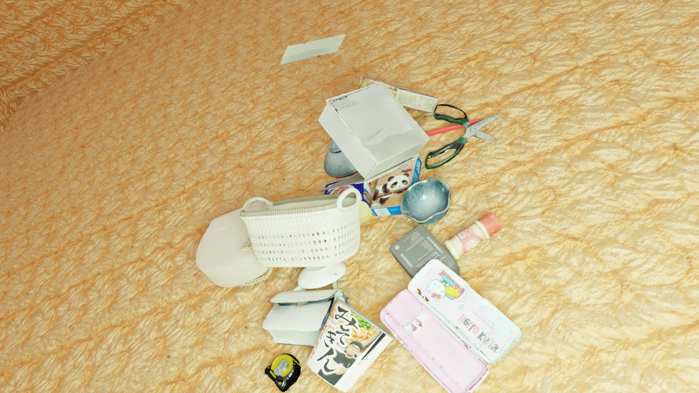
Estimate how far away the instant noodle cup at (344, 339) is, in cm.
87.7
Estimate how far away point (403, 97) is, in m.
1.236
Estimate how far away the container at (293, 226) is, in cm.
104.1
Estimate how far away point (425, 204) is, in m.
1.004
